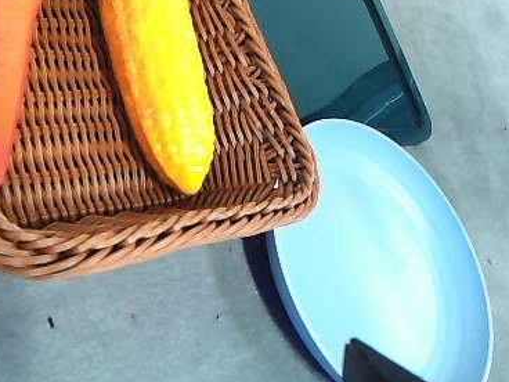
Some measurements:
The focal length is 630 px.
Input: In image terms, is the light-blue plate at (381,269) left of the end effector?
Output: nope
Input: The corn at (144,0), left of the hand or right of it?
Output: left
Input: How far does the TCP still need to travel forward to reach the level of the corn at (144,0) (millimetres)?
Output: 232 millimetres
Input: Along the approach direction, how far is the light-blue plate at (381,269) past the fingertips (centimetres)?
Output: 28.6 centimetres
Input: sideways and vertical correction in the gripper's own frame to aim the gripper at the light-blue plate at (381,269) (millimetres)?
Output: 145 millimetres right, 120 millimetres down
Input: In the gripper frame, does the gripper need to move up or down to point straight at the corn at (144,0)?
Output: up
